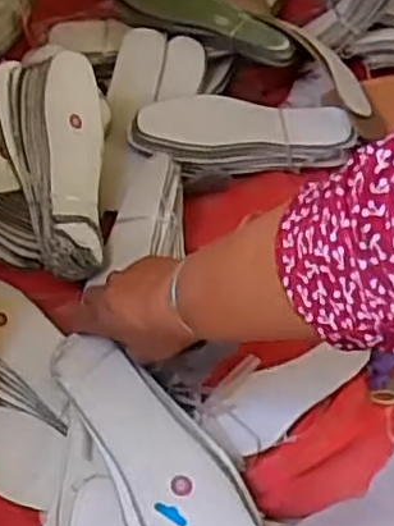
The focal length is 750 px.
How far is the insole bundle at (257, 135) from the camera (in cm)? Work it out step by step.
Opposite edges: (129, 135), (358, 135)
True size ≈ 24.9 cm
Size in the image = 358 - 129 = 229 px
Depth = focal length × true size / size in the image = 750 × 24.9 / 229 = 81.6 cm
